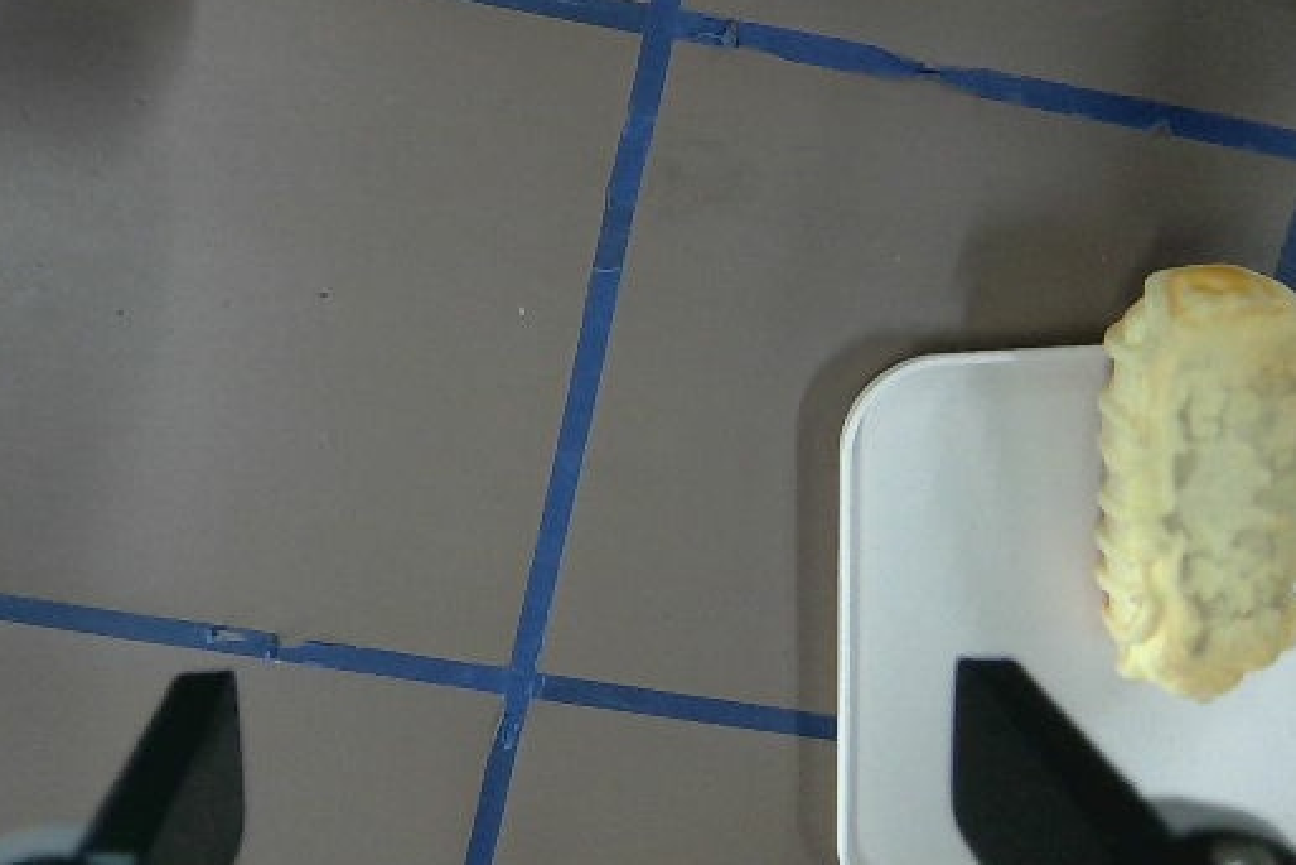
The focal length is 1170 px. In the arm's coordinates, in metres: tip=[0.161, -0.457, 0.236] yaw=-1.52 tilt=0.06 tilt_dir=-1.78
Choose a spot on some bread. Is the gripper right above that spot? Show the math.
Bread: pixel (1198, 533)
Where the gripper would land: (501, 350)
Offset right in the picture ≈ 0.220 m
Offset up in the picture ≈ -0.060 m
Picture right, in the arm's axes = (cos(yaw), sin(yaw)) = (cos(-1.52), sin(-1.52)) = (0.051, -0.999)
Picture up, in the arm's axes = (-sin(yaw), cos(yaw)) = (0.999, 0.051)
Move = offset right * picture right + offset up * picture up = 0.220 * (0.051, -0.999) + (-0.060) * (0.999, 0.051) = (-0.049, -0.223) m
Goal = tip + move = (0.161, -0.457) + (-0.049, -0.223) = (0.112, -0.680) m
Distance to move = sqrt((-0.049)^2 + (-0.223)^2) = 0.228 m
Lined up (within 0.02 m)? 0.228 >= 0.02, so no
